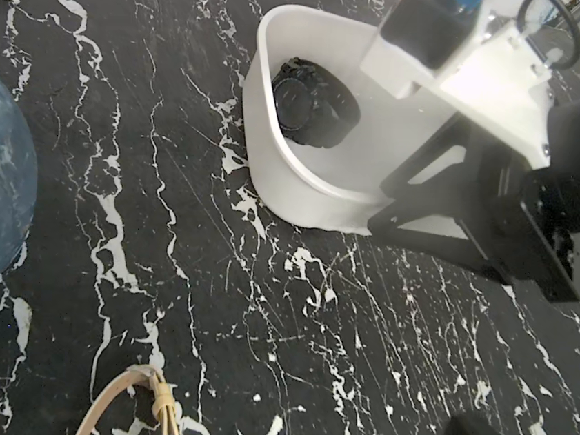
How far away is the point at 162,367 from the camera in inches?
10.01

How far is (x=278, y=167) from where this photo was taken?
11.49 inches

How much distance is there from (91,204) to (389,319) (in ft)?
0.70

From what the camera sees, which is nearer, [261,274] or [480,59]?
[480,59]

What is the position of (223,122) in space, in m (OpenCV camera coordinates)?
(-0.054, -0.070, 0.352)

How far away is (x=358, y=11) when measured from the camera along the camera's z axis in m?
0.51

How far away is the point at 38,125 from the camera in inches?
11.00

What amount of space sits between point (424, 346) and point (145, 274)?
7.83 inches

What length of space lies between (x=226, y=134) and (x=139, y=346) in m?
0.16

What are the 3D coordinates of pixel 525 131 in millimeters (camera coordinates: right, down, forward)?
(99, -36, 213)

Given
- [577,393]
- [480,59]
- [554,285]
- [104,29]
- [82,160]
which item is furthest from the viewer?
[577,393]

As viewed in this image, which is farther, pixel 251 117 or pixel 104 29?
pixel 104 29

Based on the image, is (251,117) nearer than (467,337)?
Yes

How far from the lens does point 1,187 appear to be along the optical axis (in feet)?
0.58

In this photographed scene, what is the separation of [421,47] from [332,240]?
0.591 feet

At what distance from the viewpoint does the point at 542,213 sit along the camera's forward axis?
0.22m

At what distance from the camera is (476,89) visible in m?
0.20

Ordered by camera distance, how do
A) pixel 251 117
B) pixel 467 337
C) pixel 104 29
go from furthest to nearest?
pixel 467 337 > pixel 104 29 > pixel 251 117

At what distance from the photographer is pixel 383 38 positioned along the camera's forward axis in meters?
0.19

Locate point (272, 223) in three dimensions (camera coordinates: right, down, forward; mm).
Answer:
(-15, 3, 330)

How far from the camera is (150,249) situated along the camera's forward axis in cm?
28.0

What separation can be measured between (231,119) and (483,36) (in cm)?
20.3

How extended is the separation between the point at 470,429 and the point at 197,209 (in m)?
0.24
